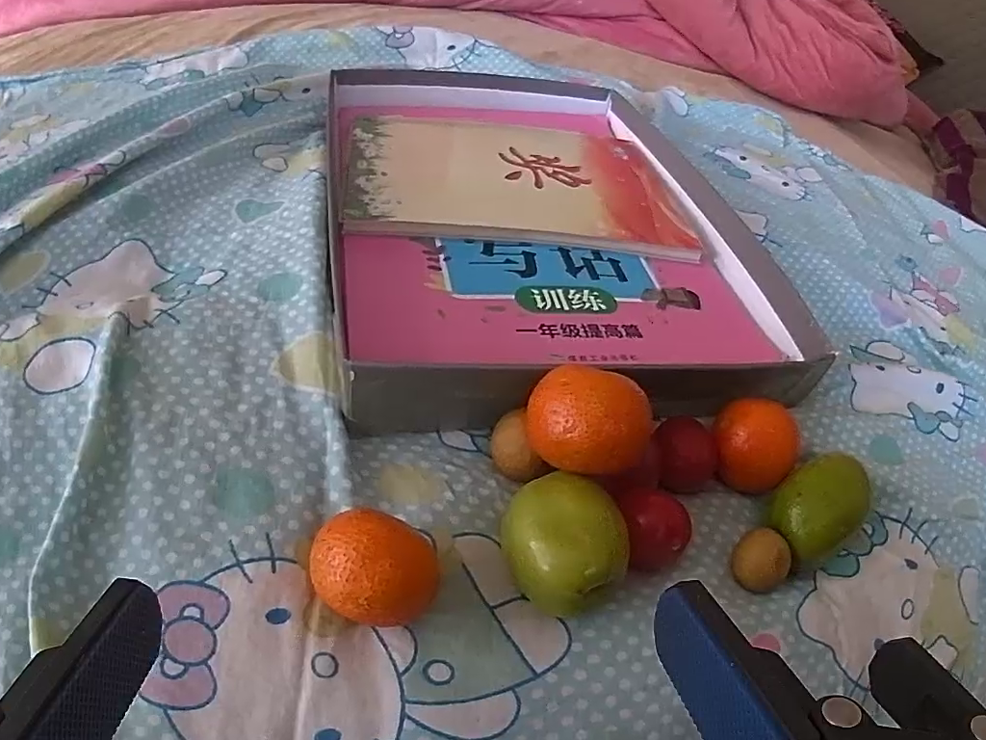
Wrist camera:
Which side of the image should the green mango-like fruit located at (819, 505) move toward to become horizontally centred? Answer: left
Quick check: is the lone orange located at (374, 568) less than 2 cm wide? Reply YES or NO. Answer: NO
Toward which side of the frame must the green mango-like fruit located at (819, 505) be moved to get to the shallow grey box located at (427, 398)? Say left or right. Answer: left
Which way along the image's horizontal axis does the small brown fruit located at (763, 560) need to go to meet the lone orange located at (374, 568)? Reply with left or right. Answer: left
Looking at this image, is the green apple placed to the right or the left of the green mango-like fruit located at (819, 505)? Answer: left
